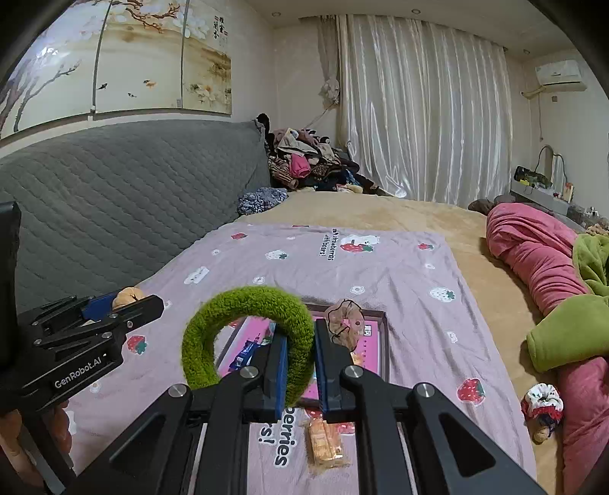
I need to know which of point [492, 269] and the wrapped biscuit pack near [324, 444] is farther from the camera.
point [492, 269]

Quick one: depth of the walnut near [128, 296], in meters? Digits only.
0.146

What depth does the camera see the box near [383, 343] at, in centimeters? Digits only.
43.6

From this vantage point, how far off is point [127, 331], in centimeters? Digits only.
12.0

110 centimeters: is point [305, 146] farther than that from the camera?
Yes

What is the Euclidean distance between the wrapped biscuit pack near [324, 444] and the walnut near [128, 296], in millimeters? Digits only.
293

